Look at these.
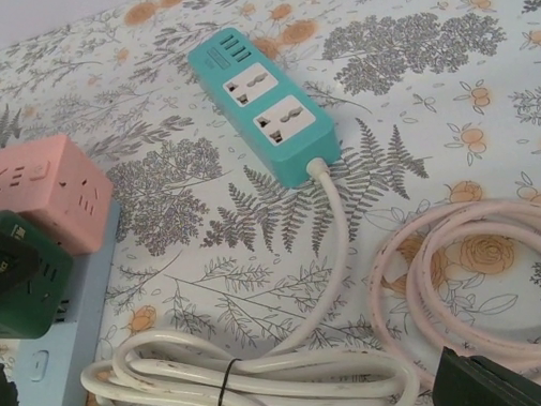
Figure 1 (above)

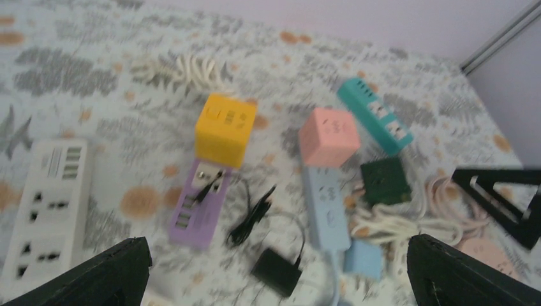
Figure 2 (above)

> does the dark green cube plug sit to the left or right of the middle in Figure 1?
Left.
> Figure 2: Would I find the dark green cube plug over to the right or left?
Right.
